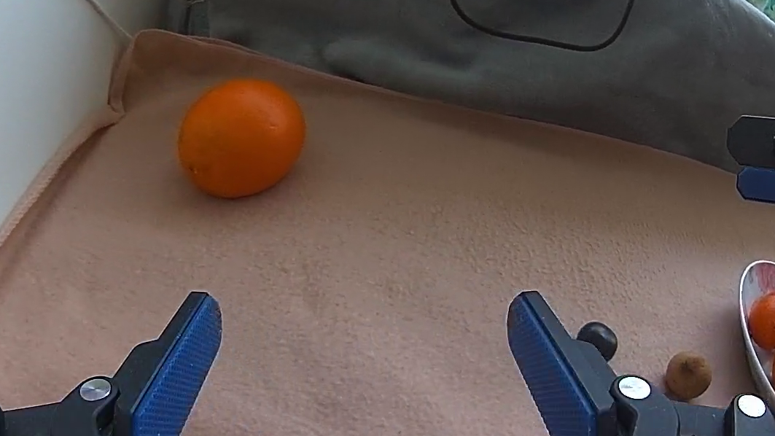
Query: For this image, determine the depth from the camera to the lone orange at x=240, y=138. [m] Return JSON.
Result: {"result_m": 0.227}
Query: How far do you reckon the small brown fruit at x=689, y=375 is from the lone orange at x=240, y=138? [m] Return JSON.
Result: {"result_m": 0.278}
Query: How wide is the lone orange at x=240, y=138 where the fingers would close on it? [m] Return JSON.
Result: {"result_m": 0.072}
